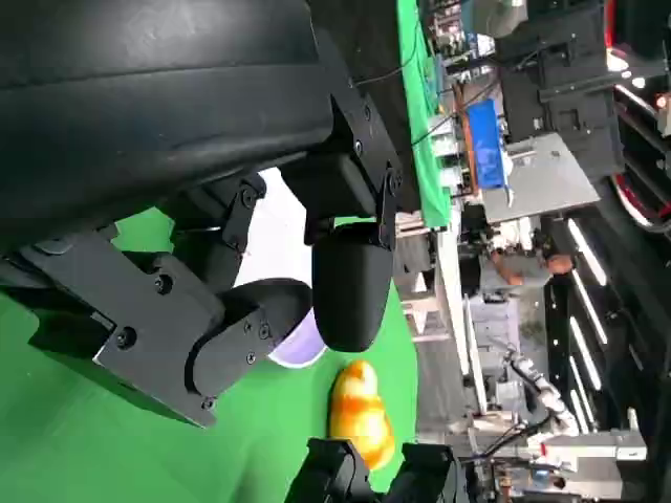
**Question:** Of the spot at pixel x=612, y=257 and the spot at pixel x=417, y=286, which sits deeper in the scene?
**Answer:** spot at pixel x=612, y=257

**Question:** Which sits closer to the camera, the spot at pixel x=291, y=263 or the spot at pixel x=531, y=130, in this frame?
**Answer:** spot at pixel x=291, y=263

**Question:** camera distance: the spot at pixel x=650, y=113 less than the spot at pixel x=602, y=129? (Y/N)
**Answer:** N

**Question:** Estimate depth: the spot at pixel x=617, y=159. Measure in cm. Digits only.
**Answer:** 211

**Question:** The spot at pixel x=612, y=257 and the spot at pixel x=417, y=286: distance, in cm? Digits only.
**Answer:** 345

